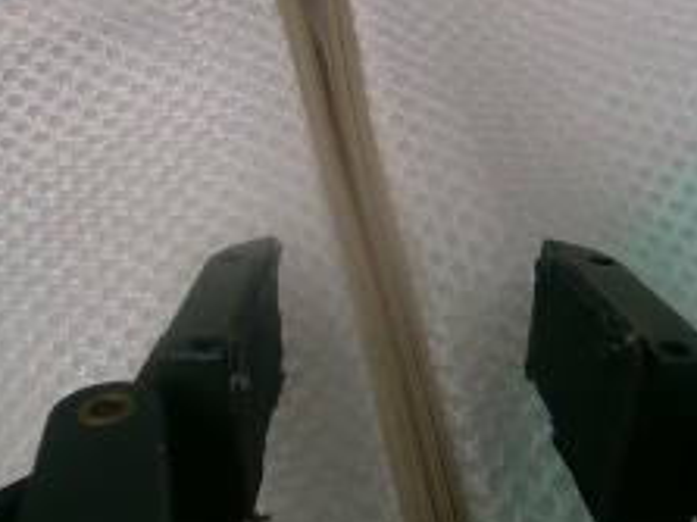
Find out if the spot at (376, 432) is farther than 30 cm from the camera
no
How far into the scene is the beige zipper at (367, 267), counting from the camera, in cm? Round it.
Maybe 13 cm.
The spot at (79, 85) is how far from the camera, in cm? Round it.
Approximately 13 cm.
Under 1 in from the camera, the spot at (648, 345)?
no
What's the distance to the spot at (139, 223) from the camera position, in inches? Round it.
The camera is 5 in from the spot at (139, 223).
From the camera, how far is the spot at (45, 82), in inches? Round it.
Looks like 5 in.
